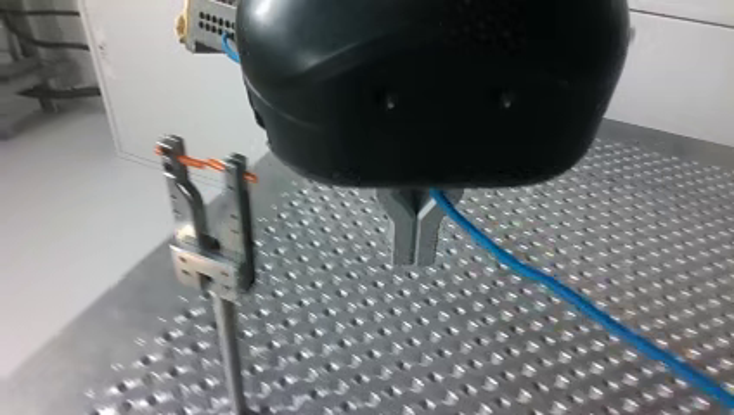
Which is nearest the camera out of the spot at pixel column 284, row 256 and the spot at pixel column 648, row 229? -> The spot at pixel column 284, row 256
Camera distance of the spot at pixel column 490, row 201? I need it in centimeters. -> 47.5 centimeters
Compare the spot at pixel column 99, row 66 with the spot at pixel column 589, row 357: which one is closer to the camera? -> The spot at pixel column 589, row 357
